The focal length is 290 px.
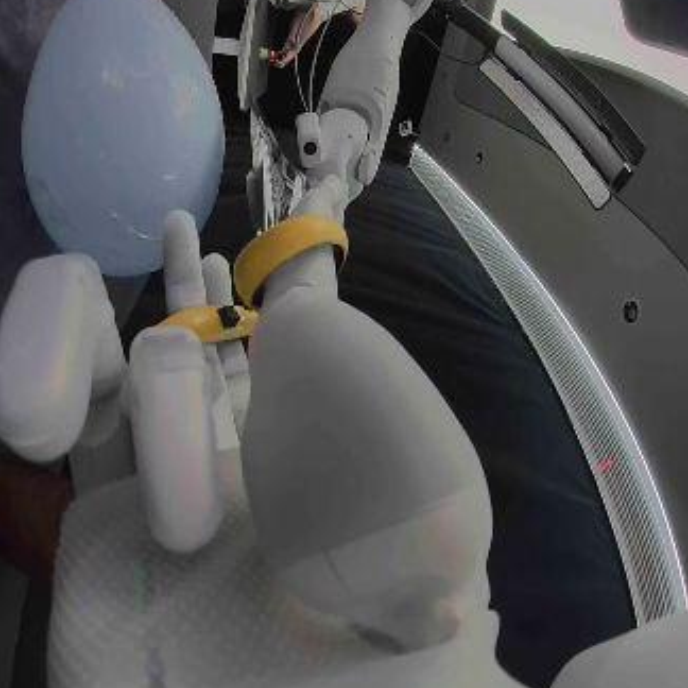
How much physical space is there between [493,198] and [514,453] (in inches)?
56.13

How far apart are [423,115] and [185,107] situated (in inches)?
123.18

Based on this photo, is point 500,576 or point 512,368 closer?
point 500,576

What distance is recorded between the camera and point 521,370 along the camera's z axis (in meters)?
1.29

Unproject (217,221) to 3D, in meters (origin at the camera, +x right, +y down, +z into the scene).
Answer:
(-0.621, -0.484, 1.261)

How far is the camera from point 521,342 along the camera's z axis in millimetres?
1440

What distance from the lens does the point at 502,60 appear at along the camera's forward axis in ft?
1.50

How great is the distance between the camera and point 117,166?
12.5 cm

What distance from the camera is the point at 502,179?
167.1cm

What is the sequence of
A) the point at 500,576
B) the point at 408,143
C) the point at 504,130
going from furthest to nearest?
the point at 408,143 → the point at 504,130 → the point at 500,576

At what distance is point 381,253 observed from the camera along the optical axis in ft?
4.73

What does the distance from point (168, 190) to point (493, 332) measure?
1.53 meters

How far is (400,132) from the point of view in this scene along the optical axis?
2.58 meters

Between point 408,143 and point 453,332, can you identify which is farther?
point 408,143

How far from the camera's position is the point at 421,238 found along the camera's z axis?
171.9 cm

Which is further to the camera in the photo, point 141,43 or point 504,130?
point 504,130

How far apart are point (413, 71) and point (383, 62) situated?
111.77 inches

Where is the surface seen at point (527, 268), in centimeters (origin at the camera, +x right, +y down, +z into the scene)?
(109.6, -32.3, 149.6)

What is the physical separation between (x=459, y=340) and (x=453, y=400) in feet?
1.05

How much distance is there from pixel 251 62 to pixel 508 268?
1.80m

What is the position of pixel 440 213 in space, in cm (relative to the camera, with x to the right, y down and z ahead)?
(80.2, -82.3, 216.0)

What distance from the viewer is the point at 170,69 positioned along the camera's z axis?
127 mm

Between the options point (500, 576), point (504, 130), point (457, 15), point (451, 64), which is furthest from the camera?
point (451, 64)
